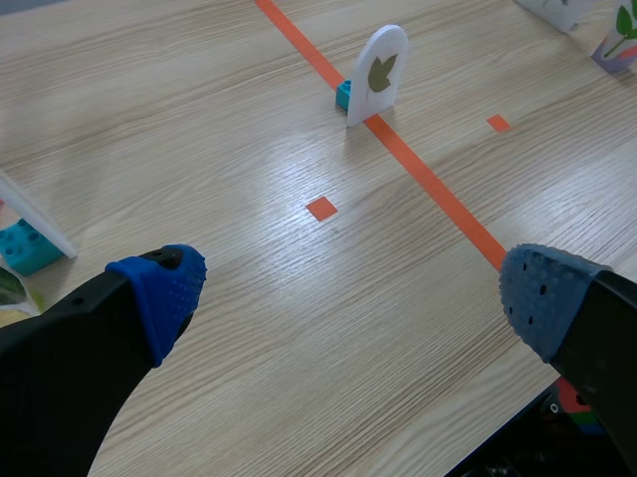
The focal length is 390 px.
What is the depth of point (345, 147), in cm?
36.8
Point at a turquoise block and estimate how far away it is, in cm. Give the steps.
Location: (343, 94)
Edges: (341, 109), (344, 81)
Apparent size = sqrt((344 - 341)**2 + (109 - 81)**2) = 28 px
Actual size ~ 2.6 cm
Distance from the camera = focal length * actual size / apparent size = 390 * 2.6 / 28 = 36.2 cm
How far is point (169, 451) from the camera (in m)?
0.240
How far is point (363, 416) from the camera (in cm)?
25.9
